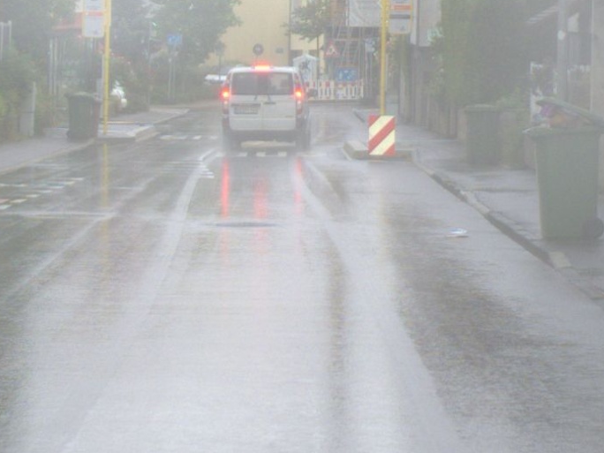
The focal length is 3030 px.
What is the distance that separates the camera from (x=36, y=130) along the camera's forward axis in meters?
67.0

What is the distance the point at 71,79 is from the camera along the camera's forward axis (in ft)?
230

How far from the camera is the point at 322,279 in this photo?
189ft

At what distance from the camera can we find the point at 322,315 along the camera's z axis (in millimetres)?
57662

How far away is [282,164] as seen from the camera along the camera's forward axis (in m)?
66.3

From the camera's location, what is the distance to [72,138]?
71825 millimetres

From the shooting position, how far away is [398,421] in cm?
5769

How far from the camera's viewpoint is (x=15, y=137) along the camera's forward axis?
62.4m

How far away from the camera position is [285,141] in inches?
2611
